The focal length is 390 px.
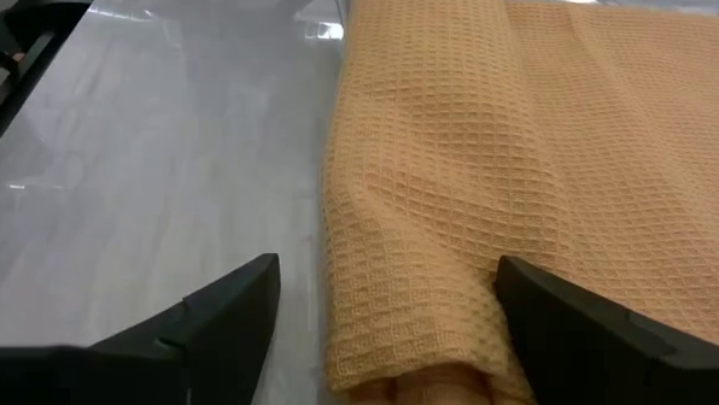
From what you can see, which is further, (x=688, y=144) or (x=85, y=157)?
(x=688, y=144)

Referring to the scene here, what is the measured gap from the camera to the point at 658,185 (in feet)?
0.467

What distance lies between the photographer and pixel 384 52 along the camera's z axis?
0.453ft

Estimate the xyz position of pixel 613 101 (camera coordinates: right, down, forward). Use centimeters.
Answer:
(11.4, -4.5, 17.5)

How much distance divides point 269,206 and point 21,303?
70mm

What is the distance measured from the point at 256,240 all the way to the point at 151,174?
1.85 inches

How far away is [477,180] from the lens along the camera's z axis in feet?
0.372

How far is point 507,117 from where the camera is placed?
4.72 inches

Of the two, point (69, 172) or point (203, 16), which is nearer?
point (69, 172)

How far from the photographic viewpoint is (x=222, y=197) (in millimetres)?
129

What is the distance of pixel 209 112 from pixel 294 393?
0.113 meters

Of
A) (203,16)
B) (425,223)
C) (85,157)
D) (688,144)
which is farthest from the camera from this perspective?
(203,16)

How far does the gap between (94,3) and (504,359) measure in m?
0.250

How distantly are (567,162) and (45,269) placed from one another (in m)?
0.177

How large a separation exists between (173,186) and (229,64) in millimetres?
76

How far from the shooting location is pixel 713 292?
0.385ft

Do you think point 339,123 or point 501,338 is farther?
point 339,123

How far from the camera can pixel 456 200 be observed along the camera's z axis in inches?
4.32

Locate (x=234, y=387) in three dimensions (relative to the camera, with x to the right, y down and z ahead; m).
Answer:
(-0.025, 0.036, 0.076)

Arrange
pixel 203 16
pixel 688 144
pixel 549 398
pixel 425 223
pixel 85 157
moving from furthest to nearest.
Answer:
1. pixel 203 16
2. pixel 688 144
3. pixel 85 157
4. pixel 425 223
5. pixel 549 398

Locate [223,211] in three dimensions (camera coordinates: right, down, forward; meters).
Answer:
(-0.044, 0.003, 0.126)

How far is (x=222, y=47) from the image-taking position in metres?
0.187

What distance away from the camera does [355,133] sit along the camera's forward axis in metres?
0.120
